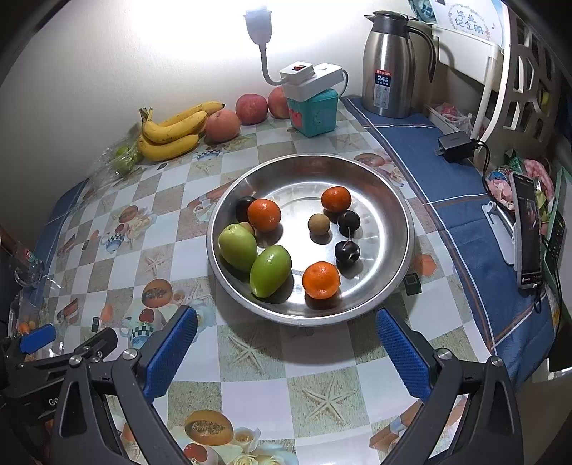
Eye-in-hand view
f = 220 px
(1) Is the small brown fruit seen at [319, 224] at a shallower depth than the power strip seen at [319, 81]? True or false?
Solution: True.
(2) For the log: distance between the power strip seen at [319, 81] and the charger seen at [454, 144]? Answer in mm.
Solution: Somewhere around 267 mm.
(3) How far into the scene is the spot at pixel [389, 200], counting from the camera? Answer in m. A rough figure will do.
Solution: It's 0.24 m away.
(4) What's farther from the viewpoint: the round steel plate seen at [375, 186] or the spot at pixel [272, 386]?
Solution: The farther one is the round steel plate seen at [375, 186].
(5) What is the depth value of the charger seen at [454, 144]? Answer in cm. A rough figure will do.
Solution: The charger seen at [454, 144] sits about 28 cm away.
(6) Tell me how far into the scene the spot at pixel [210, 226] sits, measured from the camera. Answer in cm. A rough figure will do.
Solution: About 24 cm.
